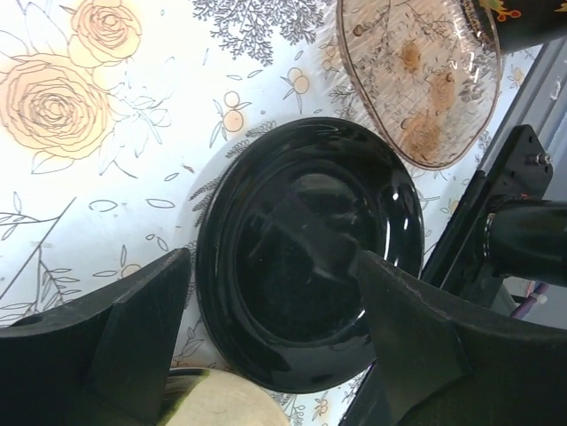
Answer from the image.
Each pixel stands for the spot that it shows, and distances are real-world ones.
need distance the spot at 145,73 to the spot at 80,351
Reply in plain English. Taking depth into account, the spot at 145,73 and the spot at 80,351 are 0.129 m apart.
need distance the spot at 373,357 to the spot at 547,185
Reply in plain English. Taking depth into account, the spot at 373,357 and the spot at 547,185 are 0.252 m apart.
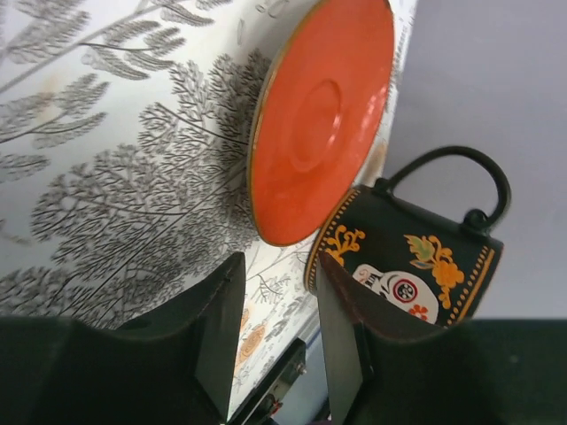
need distance the spot at 278,389 to the spot at 25,90
Reply in plain English. Taking depth into account, the spot at 278,389 and the spot at 25,90 are 0.343 m apart.
need distance the spot at 33,27 to the spot at 408,89
Reply in plain English. Taking depth into account, the spot at 33,27 and the spot at 408,89 are 0.309 m apart.
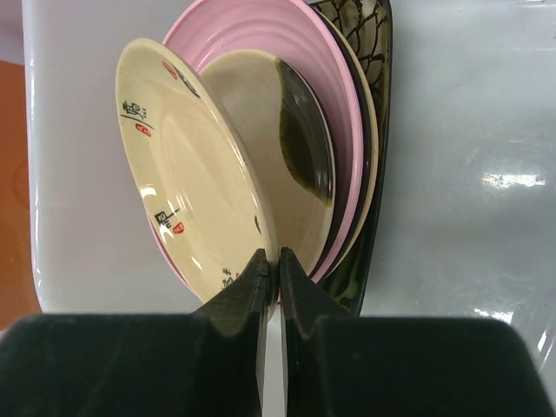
need distance the spot at 7,237 to the spot at 349,292
Reply in plain English. Taking depth into account, the spot at 7,237 and the spot at 349,292 are 0.348 m apart.
need distance the spot at 535,63 to the spot at 449,208
Reply in plain English. Taking depth into account, the spot at 535,63 and the spot at 449,208 are 0.077 m apart.
